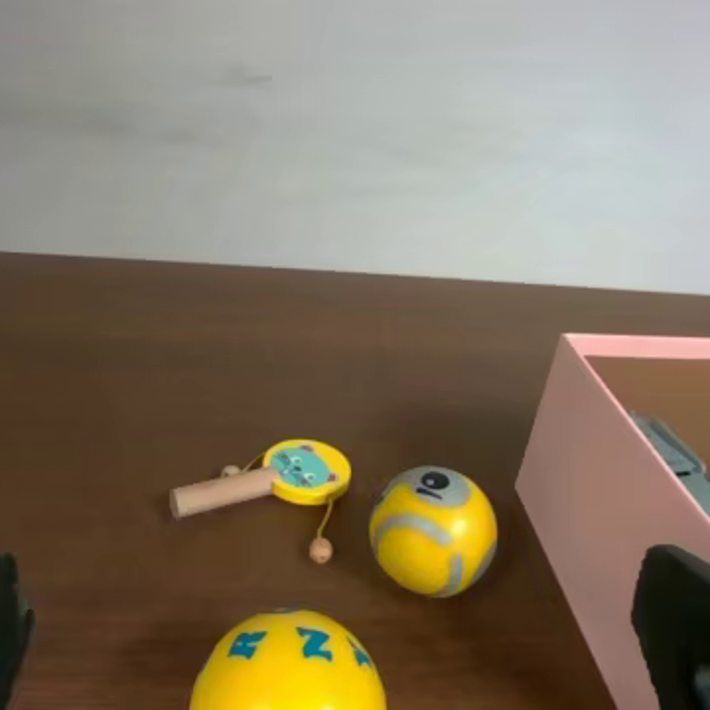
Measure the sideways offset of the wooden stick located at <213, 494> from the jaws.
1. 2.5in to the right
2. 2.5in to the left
2
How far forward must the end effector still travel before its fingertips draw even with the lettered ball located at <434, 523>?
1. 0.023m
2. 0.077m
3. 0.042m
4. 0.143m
4
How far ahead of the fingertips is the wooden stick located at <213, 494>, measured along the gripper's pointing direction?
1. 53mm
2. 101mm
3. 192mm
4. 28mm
3
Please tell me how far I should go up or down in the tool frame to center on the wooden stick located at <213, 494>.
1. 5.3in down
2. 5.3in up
1
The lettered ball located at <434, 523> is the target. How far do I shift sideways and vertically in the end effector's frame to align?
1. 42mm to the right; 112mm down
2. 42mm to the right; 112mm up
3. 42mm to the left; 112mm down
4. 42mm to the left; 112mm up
1
